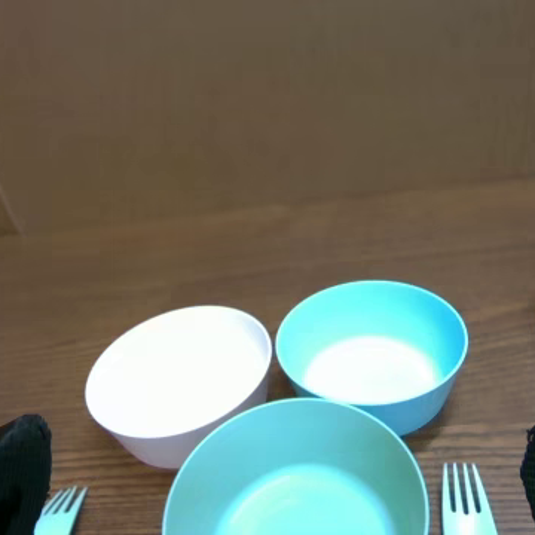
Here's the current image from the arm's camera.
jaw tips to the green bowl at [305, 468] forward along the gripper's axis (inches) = 4.9
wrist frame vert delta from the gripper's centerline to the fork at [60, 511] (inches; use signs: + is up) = -6.7
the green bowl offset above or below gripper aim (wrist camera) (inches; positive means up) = -5.9
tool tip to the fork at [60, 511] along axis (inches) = 4.4
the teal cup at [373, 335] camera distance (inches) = 14.6
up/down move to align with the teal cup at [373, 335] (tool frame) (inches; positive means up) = -5.4
